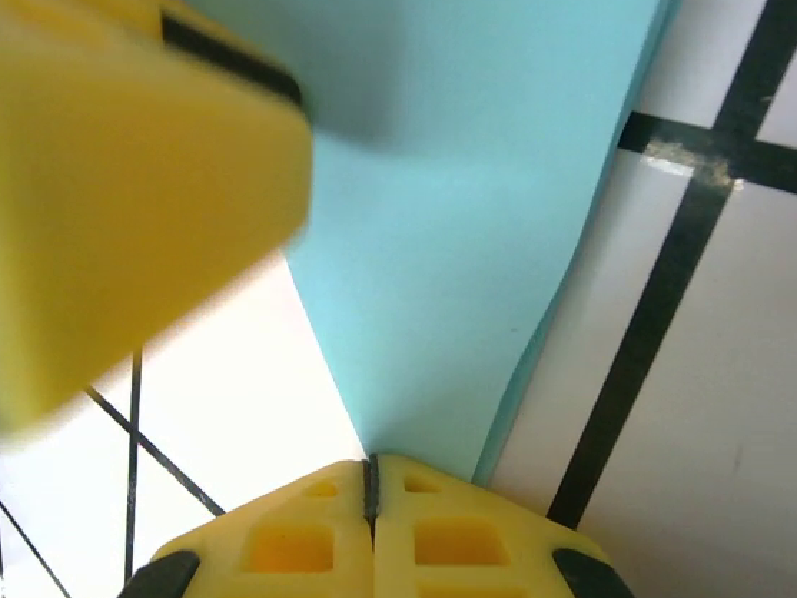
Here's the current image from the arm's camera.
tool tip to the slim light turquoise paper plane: 7 cm
